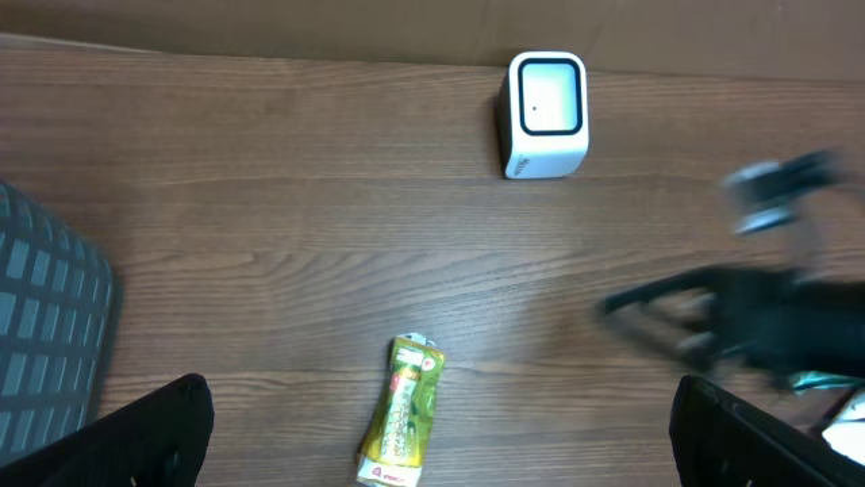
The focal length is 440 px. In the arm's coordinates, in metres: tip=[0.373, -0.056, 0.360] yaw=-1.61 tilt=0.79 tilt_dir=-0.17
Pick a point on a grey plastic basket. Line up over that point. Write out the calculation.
Grey plastic basket: pixel (61, 290)
Where the gripper would land: (383, 394)
Gap right in the image ≈ -0.252 m
Gap up in the image ≈ 0.071 m
Image right, in the arm's axes = (cos(yaw), sin(yaw)) = (cos(-1.61), sin(-1.61)) = (-0.039, -0.999)
Image up, in the arm's axes = (-sin(yaw), cos(yaw)) = (0.999, -0.039)
Move = gap right * image right + gap up * image up = -0.252 * (-0.039, -0.999) + 0.071 * (0.999, -0.039) = (0.081, 0.249) m
Target = tip + move = (0.373, -0.056) + (0.081, 0.249) = (0.454, 0.193) m
Length of the move = sqrt(0.081^2 + 0.249^2) = 0.262 m
Lined up to begin with (within 0.02 m)? 0.262 >= 0.02, so no
